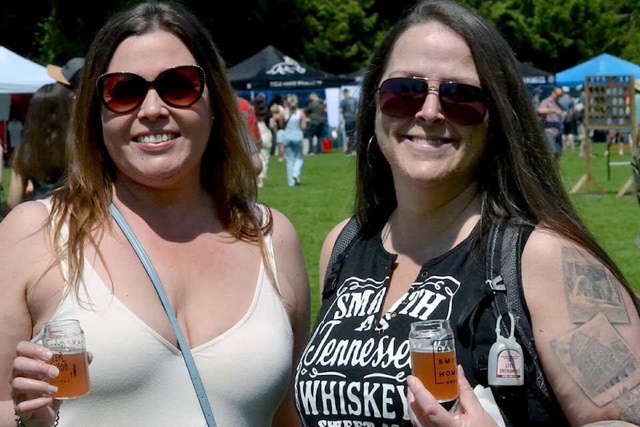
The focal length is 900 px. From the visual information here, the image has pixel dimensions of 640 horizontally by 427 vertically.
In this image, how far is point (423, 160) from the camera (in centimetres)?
285

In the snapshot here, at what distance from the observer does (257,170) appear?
3.79m

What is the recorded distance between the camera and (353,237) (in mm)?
3373

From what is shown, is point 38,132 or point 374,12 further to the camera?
point 374,12

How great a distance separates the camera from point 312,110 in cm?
2934

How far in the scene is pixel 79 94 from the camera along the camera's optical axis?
3.17 metres

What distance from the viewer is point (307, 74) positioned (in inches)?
1222

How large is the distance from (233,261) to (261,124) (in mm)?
19079

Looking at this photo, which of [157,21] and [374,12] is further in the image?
[374,12]

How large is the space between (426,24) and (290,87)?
2788 centimetres

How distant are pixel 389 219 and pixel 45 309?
128 cm

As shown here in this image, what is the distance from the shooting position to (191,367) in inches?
112

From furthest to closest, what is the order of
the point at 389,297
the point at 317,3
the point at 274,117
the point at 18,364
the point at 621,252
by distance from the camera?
the point at 317,3 > the point at 274,117 > the point at 621,252 > the point at 389,297 > the point at 18,364

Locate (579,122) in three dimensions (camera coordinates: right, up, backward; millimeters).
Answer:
(9722, 3407, -33594)

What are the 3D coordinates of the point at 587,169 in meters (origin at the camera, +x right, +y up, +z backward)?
(5.12, 0.84, -17.17)

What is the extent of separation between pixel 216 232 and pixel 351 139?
0.74 metres

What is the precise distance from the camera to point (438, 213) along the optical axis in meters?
3.01

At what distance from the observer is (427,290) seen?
9.15ft

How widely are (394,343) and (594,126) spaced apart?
1633cm

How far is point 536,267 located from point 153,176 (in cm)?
133

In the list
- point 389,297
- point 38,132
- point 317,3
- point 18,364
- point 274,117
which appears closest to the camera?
point 18,364

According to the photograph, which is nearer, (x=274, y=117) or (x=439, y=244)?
(x=439, y=244)

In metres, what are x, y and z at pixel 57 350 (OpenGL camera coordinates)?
(-0.72, -0.37, -2.45)
